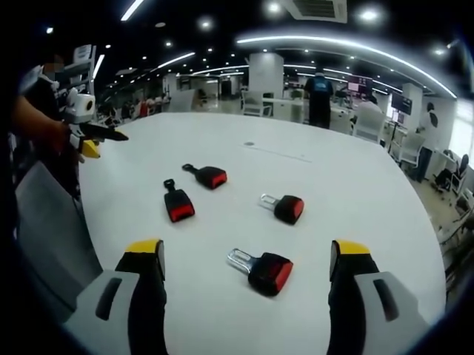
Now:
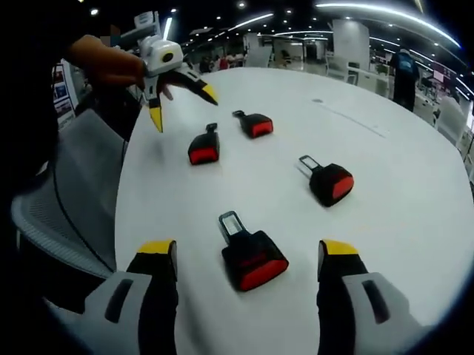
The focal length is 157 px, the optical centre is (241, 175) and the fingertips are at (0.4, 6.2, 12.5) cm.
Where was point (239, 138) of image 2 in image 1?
[200, 190]
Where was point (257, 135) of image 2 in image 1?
[216, 186]
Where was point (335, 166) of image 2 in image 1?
[288, 196]
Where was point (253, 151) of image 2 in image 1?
[218, 199]
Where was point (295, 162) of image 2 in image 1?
[256, 202]
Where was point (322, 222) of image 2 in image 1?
[294, 235]
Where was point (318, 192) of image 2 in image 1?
[282, 217]
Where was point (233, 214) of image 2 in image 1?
[237, 250]
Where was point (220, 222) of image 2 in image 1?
[229, 258]
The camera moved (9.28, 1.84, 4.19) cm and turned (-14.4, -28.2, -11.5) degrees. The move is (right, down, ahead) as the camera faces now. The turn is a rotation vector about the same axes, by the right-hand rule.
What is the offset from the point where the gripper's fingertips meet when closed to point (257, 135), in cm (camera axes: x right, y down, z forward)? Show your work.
Match in image 1: (216, 186)
Lens distortion: small
Corrected for the turn = (216, 186) rotated by (14.4, 28.2, 11.5) degrees = (298, 148)
Shift in x = 298 - 257 = 41 px
Pixels from centre = 298 - 241 = 57 px
Depth = (focal length × move right - pixels from centre × move ahead) / shift = (157 × 9.28 - 57 × 4.19) / 41 = (1456.96 - 238.83) / 41 = 1218.13 / 41 = 29.7 cm
Right of the camera ≈ 3.0 cm
Down from the camera ≈ -7.8 cm
From the fingertips = (right, down, depth) - fingertips = (3.0, -7.8, 29.7) - (0.4, 6.2, 12.5) = (2.6, -14.0, 17.2) cm
Between the fingers? no
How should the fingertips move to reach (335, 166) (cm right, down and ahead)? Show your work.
Match in image 1: (288, 196)
Lens distortion: too large to triangulate
Depth by eye ≈ 18.4 cm
Right of the camera ≈ 12.7 cm
Down from the camera ≈ -1.3 cm
From the fingertips = (right, down, depth) - fingertips = (12.7, -1.3, 18.4) - (0.4, 6.2, 12.5) = (12.3, -7.5, 5.9) cm
Between the fingers? no
